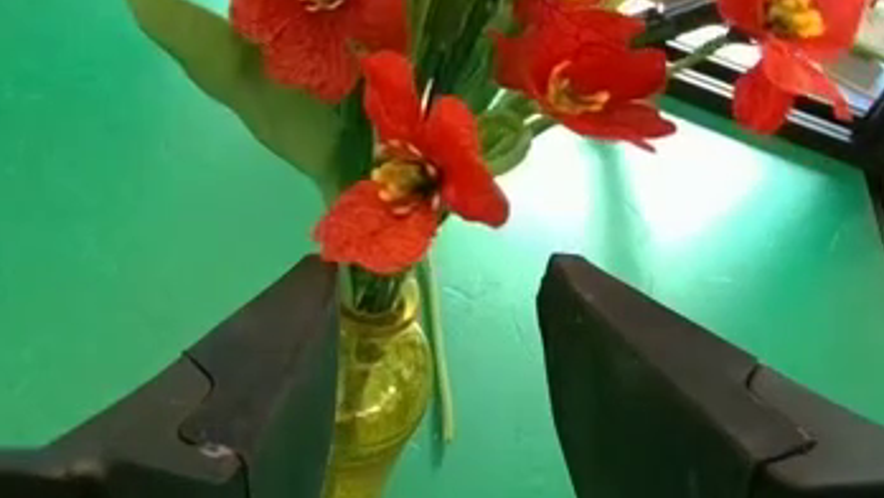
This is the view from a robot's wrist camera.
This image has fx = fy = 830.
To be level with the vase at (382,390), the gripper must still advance 8.8 cm.
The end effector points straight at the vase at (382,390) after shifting 0.1 cm left and 7.8 cm down.
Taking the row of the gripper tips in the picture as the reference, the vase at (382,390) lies below it.
